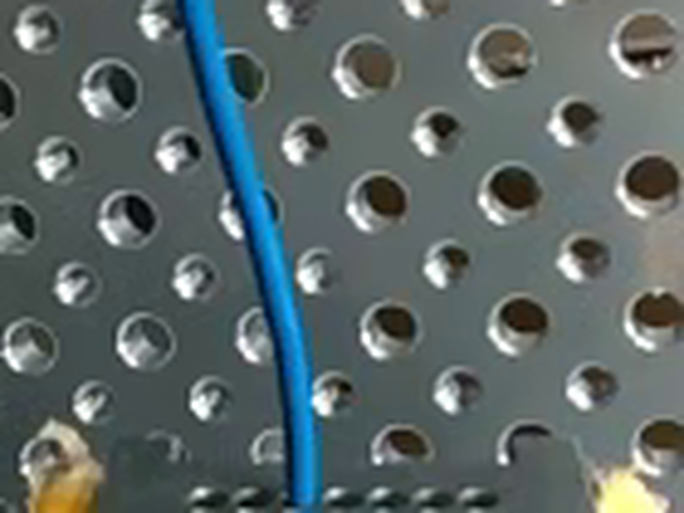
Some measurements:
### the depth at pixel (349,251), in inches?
Around 8.9 in.

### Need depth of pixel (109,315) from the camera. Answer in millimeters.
That's 235 mm.

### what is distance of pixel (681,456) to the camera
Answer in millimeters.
The camera is 226 mm from pixel (681,456).

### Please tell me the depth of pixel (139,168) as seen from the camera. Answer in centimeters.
The camera is 22.9 cm from pixel (139,168).

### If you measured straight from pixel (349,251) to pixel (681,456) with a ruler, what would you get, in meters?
Approximately 0.060 m.

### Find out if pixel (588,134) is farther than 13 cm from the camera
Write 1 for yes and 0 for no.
1

